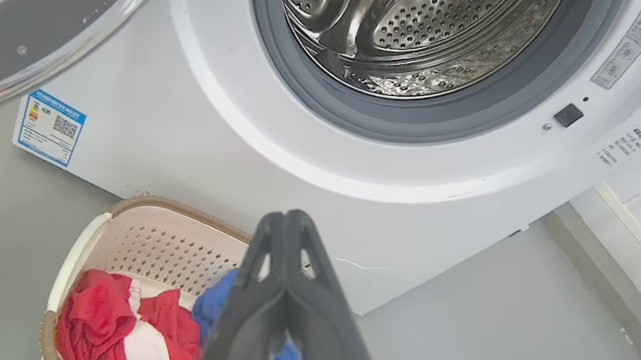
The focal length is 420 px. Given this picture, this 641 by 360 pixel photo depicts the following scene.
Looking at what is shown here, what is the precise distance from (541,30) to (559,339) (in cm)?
105.7

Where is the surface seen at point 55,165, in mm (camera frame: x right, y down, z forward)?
(-360, -20, 553)

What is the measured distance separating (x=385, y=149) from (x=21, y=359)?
46.9cm

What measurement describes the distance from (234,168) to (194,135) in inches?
2.53

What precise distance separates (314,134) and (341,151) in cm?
4.1

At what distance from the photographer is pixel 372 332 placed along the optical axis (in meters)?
0.77

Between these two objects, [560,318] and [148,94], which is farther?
[560,318]

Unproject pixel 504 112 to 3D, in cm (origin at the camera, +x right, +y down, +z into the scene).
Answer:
(20.1, -7.4, 47.3)

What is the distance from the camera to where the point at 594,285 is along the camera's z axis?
5.239 ft

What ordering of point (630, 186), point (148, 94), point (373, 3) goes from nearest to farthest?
point (148, 94) → point (373, 3) → point (630, 186)

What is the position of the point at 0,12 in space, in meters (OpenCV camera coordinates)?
(-0.192, -0.101, 0.242)

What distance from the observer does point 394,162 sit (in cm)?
52.4

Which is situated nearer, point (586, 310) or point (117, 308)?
point (117, 308)

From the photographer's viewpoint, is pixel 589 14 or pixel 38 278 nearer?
pixel 589 14

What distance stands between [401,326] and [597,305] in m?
1.08

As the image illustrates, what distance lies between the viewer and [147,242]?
0.51 m

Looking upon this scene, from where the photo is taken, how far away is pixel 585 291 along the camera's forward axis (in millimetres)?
1511

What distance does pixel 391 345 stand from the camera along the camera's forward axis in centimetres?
78.2

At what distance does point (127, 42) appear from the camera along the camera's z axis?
1.400ft

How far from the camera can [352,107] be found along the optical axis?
0.48 metres

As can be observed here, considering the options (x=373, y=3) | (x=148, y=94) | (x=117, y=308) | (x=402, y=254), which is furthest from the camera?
(x=373, y=3)

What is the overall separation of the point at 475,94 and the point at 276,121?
229mm

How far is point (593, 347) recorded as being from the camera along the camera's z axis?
4.238 feet
